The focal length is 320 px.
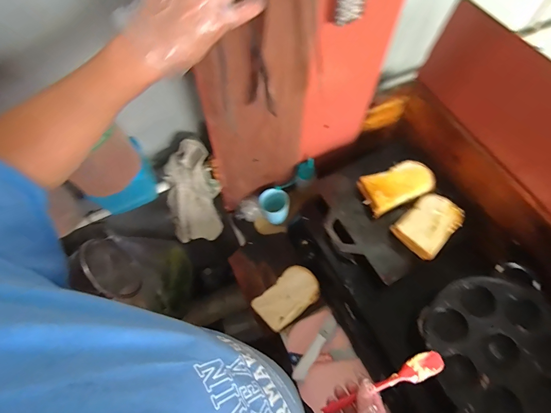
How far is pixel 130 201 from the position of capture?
767mm

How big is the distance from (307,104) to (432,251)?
412 mm

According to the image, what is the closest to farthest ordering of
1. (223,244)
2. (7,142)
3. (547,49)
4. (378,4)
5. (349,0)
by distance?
(7,142)
(349,0)
(378,4)
(223,244)
(547,49)

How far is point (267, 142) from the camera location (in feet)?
2.47

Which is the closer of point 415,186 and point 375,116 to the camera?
point 415,186

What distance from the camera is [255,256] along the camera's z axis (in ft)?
2.92

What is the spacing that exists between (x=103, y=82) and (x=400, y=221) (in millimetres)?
627

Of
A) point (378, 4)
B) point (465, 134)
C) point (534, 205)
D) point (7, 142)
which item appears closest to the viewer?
point (7, 142)

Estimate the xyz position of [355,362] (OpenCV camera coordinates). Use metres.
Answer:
(0.186, 0.364, 0.747)

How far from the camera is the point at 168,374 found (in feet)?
0.89

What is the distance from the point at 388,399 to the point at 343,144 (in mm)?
601

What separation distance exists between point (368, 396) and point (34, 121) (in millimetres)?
562

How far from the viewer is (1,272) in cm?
25.4

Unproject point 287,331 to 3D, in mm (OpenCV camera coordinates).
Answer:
(29, 308, 789)

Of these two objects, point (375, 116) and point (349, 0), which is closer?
point (349, 0)

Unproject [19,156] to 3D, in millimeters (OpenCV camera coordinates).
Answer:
(-297, -58, 370)

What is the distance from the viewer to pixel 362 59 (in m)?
0.65

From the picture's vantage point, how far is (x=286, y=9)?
486 millimetres

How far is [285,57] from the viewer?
1.851 feet

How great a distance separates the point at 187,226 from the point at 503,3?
3.730ft

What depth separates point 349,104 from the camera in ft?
2.47

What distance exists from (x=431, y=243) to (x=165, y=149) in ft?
2.17

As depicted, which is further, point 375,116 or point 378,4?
point 375,116
